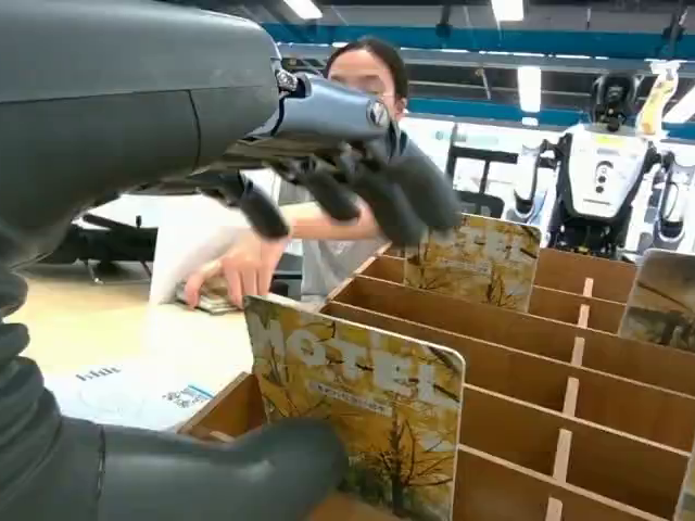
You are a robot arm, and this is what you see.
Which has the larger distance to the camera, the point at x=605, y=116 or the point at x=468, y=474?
the point at x=605, y=116
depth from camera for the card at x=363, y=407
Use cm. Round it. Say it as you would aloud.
ten centimetres
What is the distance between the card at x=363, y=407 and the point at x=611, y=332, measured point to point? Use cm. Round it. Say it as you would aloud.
twelve centimetres
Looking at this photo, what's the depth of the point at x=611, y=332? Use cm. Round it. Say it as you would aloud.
seventeen centimetres
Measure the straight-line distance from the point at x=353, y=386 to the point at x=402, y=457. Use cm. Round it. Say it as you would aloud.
two centimetres
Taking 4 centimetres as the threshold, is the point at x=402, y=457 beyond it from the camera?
yep
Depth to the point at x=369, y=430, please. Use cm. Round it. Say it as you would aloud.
ten centimetres
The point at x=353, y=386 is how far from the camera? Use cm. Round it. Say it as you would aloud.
ten centimetres
